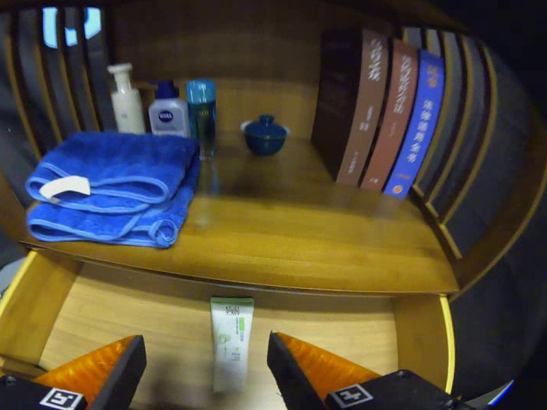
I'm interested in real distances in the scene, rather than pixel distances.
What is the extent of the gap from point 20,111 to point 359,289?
44.7 centimetres

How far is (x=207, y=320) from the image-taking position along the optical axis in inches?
10.64

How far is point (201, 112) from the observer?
1.044 feet

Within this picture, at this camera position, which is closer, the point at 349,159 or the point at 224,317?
the point at 224,317

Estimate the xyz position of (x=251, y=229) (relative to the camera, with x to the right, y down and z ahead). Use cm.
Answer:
(-2.3, 2.9, 26.7)

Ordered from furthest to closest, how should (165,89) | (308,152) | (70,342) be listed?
(308,152) → (165,89) → (70,342)

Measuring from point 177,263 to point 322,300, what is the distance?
0.208m

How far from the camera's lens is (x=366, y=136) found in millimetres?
310

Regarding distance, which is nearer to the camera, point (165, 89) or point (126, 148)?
point (126, 148)

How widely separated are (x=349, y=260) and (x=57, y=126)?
428 mm

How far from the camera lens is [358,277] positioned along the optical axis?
0.756 feet

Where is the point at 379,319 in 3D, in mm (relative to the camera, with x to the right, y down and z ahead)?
(161, 173, 302)

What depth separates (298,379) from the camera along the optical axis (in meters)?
0.083

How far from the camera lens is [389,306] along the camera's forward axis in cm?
32.1

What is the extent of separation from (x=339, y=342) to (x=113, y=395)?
28.4cm

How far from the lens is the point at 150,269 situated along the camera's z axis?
204 mm

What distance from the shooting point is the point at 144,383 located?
185mm

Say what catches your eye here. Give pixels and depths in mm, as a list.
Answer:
- teal bottle (201, 113): 319 mm
- countertop (294, 232): 271 mm
- wooden drawer (77, 310): 231 mm
- small blue lidded bowl (265, 135): 364 mm
- white pump bottle (126, 99): 300 mm
- folded blue towel (116, 186): 216 mm
